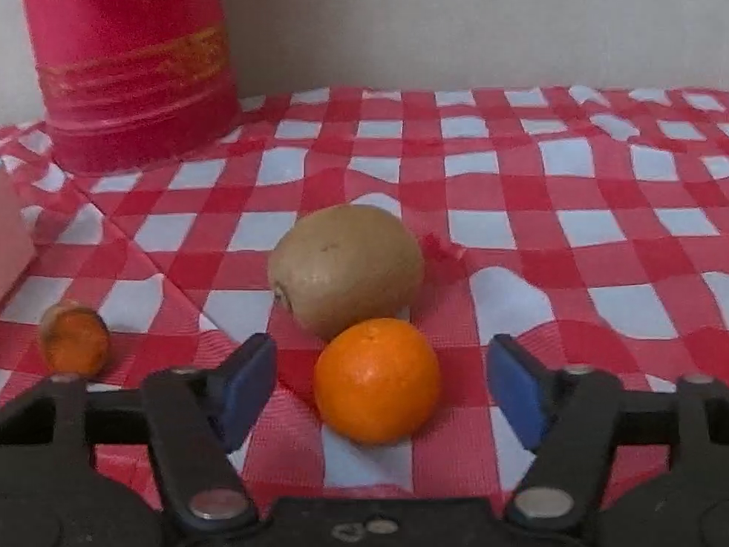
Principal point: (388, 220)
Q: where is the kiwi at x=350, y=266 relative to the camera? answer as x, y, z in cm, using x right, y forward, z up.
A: (-1.1, 18.8, -1.7)
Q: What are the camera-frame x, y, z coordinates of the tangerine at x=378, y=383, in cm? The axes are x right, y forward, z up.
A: (-0.1, 14.9, -4.7)
